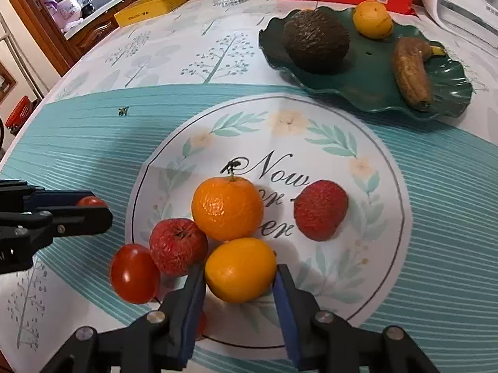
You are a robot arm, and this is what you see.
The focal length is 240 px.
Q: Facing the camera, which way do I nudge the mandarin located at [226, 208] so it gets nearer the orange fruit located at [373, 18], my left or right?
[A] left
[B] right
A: [A] left
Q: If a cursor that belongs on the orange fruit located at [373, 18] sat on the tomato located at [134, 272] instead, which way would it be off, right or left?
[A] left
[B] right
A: [A] left
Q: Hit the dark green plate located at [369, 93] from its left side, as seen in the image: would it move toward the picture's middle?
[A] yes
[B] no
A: [B] no
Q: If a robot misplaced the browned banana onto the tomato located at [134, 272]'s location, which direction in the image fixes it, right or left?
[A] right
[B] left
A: [A] right
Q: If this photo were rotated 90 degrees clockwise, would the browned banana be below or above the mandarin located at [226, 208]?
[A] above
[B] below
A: [B] below
